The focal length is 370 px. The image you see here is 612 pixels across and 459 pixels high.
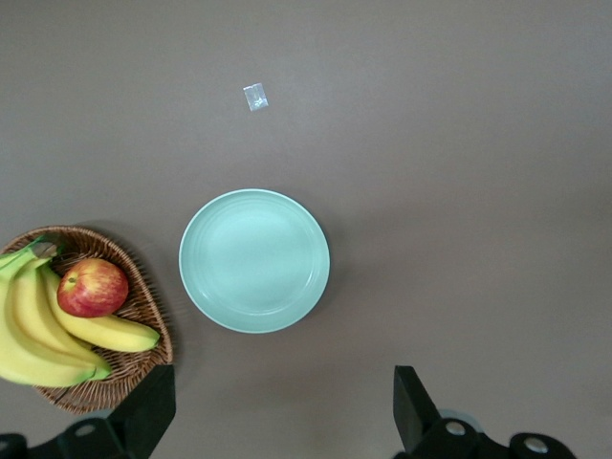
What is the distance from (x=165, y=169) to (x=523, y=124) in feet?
1.565

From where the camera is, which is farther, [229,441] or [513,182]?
[229,441]

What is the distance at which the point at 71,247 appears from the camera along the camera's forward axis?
1.614ft

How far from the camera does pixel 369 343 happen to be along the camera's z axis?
0.543 meters

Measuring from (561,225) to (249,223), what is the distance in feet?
1.430

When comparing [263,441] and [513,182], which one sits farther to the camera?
[263,441]

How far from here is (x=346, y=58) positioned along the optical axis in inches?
18.33

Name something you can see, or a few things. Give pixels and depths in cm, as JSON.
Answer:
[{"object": "small white scrap", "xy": [254, 97], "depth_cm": 47.2}, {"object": "red-yellow apple", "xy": [93, 288], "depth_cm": 43.7}, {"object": "wicker basket", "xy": [143, 288], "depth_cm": 47.9}, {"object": "pale mint-green plate", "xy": [254, 261], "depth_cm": 51.2}]

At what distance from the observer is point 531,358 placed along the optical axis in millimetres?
555

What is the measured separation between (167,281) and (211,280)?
6.4cm

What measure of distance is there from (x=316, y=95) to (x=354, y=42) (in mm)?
79

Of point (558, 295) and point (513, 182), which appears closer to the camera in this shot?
point (513, 182)

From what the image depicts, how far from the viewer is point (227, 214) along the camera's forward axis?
496 mm

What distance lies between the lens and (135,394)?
12.4 centimetres

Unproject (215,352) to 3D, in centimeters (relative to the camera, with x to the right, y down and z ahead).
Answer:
(-13.6, 17.4, 54.0)

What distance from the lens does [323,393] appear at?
0.558 meters

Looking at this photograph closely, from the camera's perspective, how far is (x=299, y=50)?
1.517 ft

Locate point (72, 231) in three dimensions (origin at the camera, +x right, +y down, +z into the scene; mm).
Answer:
(-299, -2, 464)
